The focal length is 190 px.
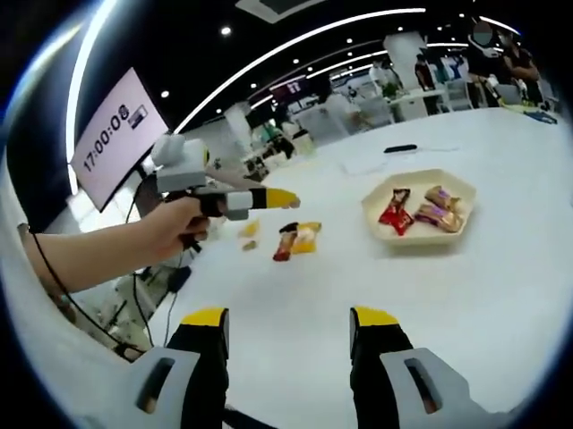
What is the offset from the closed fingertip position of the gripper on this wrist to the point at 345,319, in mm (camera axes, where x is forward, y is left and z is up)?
(70, -55, -62)

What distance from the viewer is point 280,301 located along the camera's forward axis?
27.0 centimetres

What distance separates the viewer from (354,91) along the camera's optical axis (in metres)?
4.103

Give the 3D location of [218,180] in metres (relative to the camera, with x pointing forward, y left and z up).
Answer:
(0.239, 0.095, 0.056)

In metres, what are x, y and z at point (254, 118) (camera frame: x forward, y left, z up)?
(3.451, 0.717, 2.129)

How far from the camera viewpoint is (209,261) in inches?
19.90

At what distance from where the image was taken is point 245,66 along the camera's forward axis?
293.0 cm

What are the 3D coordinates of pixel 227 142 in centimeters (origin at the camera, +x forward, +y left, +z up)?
(493.7, 178.0, 228.5)

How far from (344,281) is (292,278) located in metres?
0.092

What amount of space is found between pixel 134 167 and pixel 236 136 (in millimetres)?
5094

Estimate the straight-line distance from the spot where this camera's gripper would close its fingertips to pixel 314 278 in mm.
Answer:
157

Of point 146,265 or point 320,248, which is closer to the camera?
point 146,265

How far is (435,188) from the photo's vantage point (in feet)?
0.855

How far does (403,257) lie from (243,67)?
4447 millimetres

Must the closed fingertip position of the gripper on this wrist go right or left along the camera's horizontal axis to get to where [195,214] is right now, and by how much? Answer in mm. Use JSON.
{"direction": "left", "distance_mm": 118}

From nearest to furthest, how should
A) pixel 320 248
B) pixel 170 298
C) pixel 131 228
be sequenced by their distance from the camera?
1. pixel 131 228
2. pixel 320 248
3. pixel 170 298

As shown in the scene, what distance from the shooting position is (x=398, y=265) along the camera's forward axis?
0.219 m

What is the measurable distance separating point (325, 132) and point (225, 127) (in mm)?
4578

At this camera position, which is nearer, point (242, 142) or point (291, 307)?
point (291, 307)

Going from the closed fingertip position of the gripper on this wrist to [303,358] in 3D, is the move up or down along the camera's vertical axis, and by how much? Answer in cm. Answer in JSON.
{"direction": "down", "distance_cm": 10.3}

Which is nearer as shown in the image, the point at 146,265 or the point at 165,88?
the point at 146,265

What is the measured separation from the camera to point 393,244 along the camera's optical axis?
0.829 feet

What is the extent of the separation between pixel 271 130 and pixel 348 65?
3251 millimetres

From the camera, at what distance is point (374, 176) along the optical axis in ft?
1.495

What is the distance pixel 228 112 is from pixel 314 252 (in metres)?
5.738

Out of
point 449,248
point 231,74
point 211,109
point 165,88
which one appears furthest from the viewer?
point 211,109

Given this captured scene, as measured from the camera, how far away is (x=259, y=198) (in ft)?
0.767
